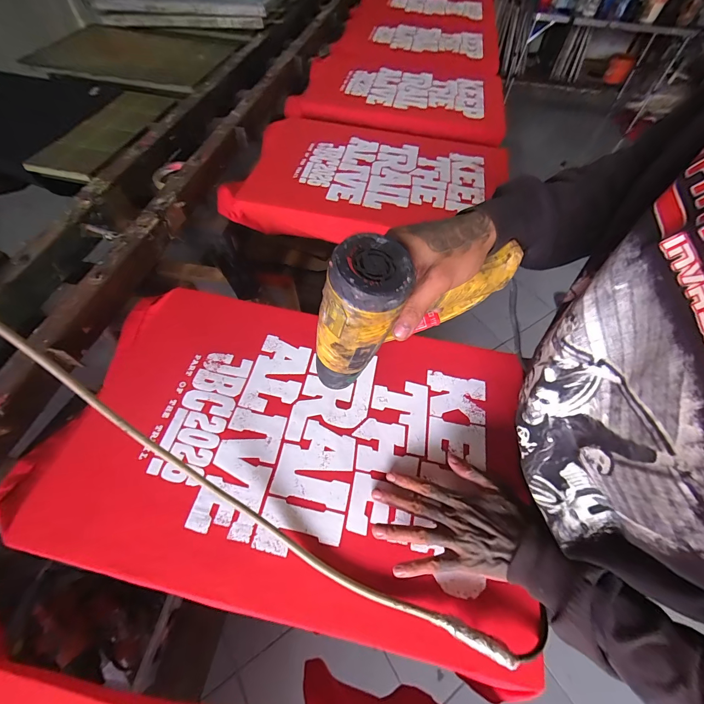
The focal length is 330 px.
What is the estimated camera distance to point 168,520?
0.390 metres

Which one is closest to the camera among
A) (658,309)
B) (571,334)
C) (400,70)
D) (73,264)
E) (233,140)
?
(658,309)

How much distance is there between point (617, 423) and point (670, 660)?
18.3cm

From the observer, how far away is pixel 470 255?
285 mm

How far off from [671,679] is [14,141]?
151.7 centimetres

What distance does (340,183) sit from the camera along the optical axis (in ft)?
2.449

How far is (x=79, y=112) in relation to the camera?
92.2 centimetres

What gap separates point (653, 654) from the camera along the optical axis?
0.259 m

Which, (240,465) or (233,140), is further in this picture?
(233,140)

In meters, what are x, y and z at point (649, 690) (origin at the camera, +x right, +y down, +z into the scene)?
(0.227, 0.259, 0.252)

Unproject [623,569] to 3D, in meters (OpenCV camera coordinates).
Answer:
(0.237, 0.190, 0.288)

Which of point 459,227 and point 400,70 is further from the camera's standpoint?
point 400,70

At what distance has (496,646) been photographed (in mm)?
327

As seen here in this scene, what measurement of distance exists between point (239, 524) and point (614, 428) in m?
0.396

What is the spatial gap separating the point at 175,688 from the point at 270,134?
4.308ft

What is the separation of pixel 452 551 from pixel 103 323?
60.4 cm

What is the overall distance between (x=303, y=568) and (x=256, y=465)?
133mm

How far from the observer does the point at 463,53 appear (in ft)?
3.685

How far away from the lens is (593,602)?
285 mm

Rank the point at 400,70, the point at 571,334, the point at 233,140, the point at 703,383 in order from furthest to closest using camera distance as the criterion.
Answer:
the point at 400,70 → the point at 233,140 → the point at 571,334 → the point at 703,383

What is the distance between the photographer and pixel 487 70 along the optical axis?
109.7cm

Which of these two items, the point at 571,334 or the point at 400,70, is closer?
the point at 571,334

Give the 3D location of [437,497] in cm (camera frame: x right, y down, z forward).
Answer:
(10.2, 17.3, 39.2)
